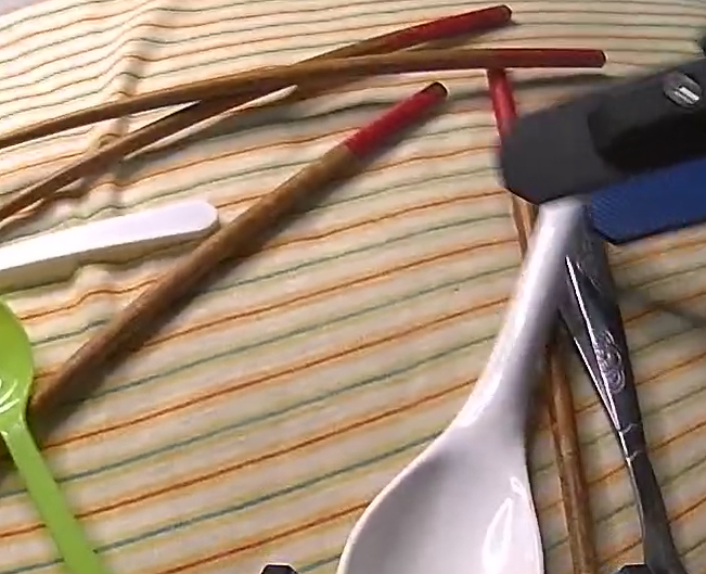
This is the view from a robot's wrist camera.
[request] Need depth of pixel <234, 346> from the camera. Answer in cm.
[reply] 16.0 cm
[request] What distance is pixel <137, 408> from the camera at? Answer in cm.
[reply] 14.9 cm
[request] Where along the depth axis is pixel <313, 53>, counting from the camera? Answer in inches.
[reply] 8.9 in
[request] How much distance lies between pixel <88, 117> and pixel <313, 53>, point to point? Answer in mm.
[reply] 81 mm
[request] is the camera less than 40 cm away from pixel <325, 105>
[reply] yes
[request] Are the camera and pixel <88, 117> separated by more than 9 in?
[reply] no
